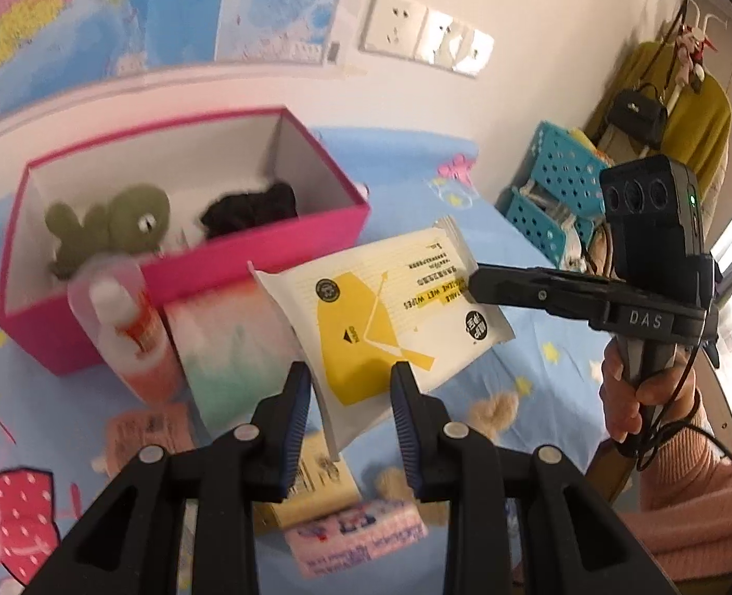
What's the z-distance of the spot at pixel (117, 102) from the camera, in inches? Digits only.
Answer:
8.1
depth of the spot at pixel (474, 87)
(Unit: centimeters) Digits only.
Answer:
45.6
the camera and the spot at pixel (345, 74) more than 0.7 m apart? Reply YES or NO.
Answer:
NO
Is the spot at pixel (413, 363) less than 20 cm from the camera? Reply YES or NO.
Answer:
YES
